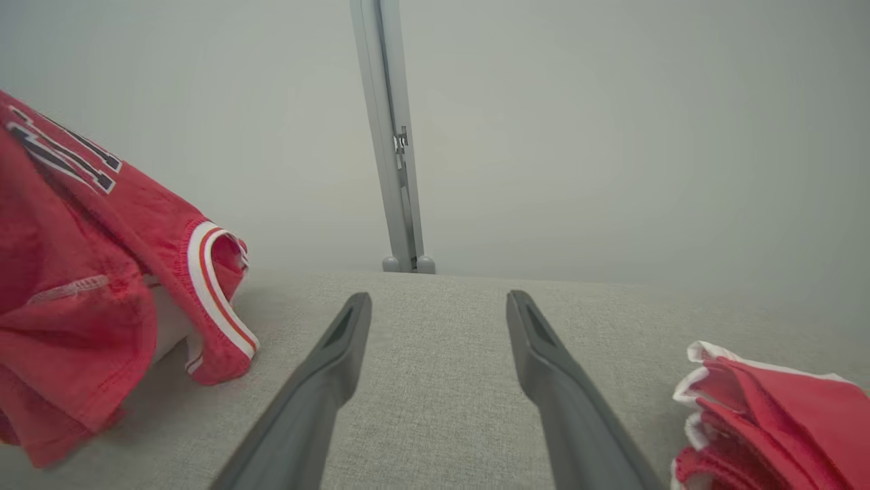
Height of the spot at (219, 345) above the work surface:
1.4 inches.
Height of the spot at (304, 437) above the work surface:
5.2 inches.
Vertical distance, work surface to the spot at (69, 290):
4.2 inches.
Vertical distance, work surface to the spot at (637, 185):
2.2 inches.
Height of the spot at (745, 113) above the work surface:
6.4 inches.
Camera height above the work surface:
7.3 inches.
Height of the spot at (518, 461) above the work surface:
0.0 inches.
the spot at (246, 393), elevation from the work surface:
0.0 inches.
